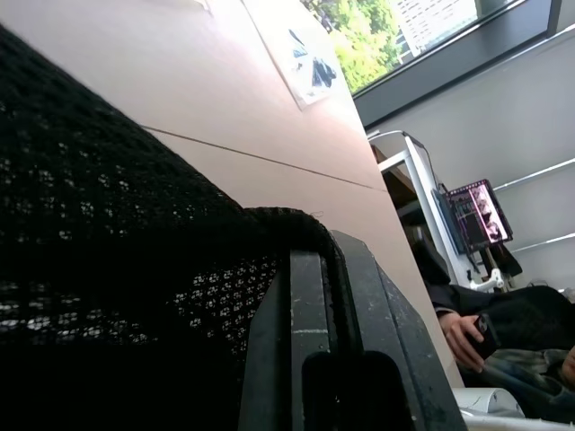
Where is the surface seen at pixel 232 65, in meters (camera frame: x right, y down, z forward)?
(-0.059, -0.160, 0.373)

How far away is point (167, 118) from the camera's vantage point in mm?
253

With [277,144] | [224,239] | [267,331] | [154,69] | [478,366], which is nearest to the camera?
[267,331]

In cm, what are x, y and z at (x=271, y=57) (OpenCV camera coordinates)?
(-2.3, -21.5, 47.9)

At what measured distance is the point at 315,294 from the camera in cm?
6.3

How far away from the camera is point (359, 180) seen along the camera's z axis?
1.921 feet

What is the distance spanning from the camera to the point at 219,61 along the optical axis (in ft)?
1.148

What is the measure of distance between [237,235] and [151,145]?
3.3 cm

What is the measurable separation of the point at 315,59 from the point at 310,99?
13.4 centimetres

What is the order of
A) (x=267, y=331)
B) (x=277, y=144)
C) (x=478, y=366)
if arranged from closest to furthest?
1. (x=267, y=331)
2. (x=277, y=144)
3. (x=478, y=366)

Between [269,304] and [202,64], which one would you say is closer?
[269,304]

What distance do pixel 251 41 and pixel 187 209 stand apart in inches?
16.32

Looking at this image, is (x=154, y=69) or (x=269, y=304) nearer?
(x=269, y=304)

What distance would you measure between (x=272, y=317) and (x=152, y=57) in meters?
0.265

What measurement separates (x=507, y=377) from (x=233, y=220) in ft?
3.556

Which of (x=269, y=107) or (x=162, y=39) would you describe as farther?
(x=269, y=107)

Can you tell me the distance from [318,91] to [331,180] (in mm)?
175

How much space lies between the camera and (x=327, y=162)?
1.618 feet

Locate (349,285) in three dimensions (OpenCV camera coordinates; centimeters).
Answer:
(1.1, 1.2, 6.4)

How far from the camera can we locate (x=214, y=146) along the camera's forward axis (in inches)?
11.31

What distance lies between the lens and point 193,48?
12.54 inches

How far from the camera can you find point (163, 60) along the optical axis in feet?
0.906

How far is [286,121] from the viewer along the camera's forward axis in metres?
0.432
